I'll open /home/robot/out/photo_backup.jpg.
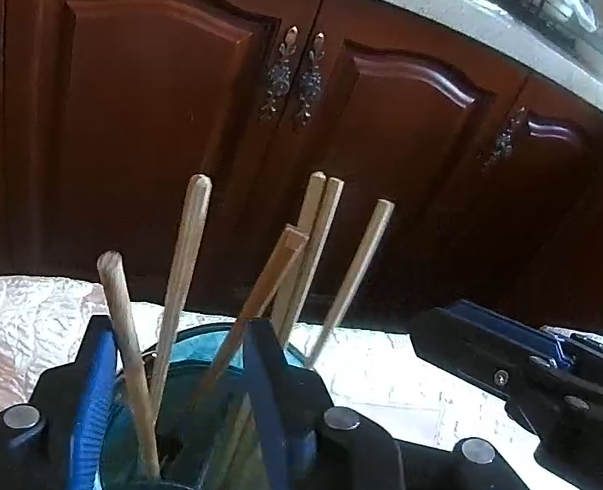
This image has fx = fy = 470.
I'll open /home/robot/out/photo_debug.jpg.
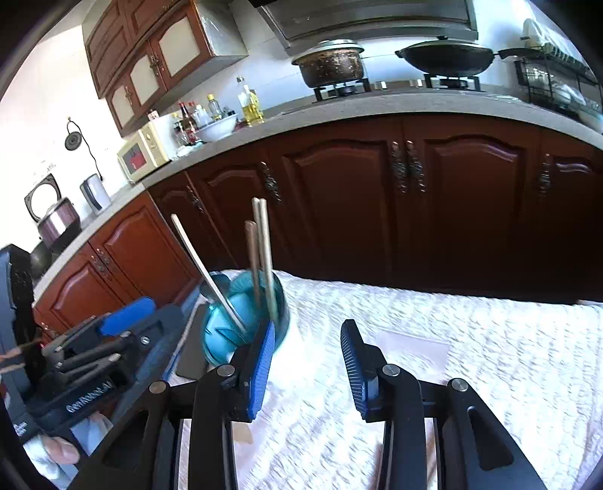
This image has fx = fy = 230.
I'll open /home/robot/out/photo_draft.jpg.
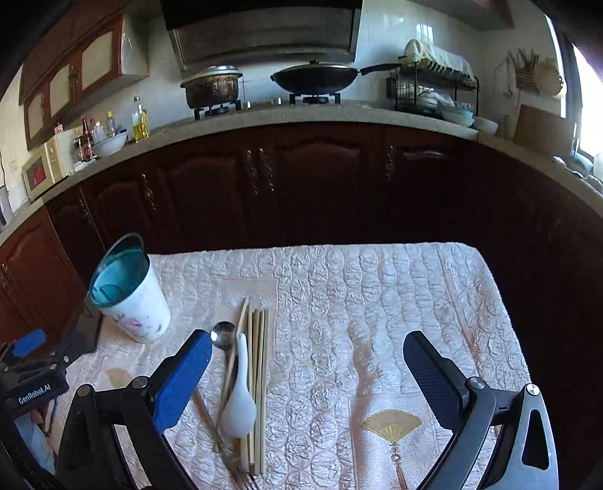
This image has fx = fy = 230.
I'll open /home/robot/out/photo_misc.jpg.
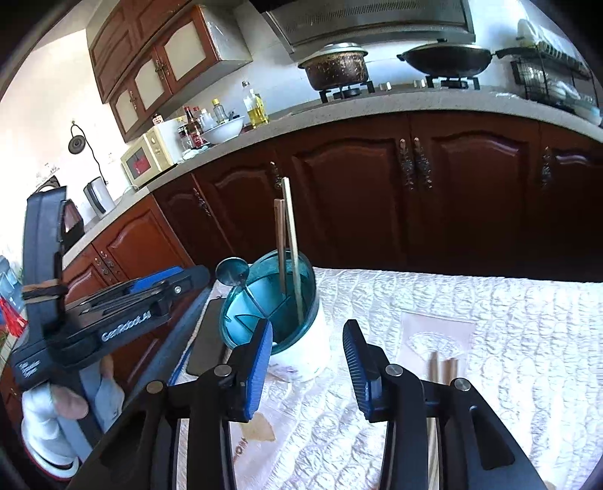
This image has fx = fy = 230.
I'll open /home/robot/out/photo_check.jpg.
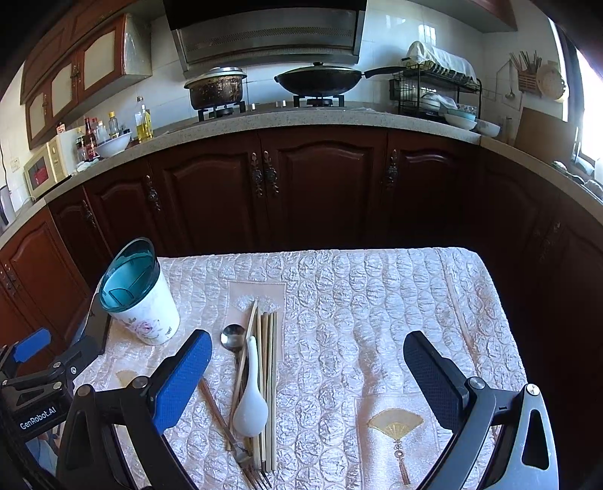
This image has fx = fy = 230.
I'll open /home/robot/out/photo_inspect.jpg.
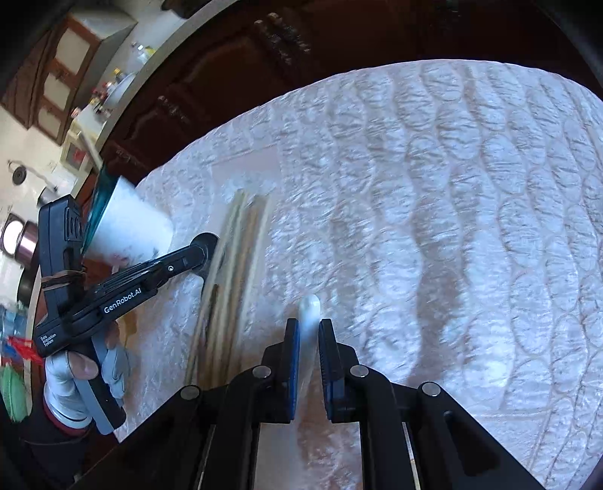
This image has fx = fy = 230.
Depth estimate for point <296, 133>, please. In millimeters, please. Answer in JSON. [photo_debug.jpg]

{"estimate_mm": 562}

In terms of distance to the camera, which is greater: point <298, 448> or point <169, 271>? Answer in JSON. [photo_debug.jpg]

{"estimate": "point <169, 271>"}

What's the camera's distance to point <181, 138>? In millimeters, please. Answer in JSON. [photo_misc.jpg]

{"estimate_mm": 1019}

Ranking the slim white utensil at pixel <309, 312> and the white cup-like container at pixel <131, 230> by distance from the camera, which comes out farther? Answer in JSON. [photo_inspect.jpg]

{"estimate": "white cup-like container"}

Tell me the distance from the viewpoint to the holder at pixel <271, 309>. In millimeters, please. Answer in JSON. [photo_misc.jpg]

{"estimate_mm": 292}

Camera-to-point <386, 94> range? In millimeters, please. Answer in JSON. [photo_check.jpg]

{"estimate_mm": 939}

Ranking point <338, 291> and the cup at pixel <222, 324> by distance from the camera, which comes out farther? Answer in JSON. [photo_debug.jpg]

{"estimate": "point <338, 291>"}

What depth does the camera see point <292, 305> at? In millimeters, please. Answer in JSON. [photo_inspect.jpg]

{"estimate_mm": 152}

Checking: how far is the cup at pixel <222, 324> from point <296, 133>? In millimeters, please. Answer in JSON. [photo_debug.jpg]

{"estimate_mm": 528}

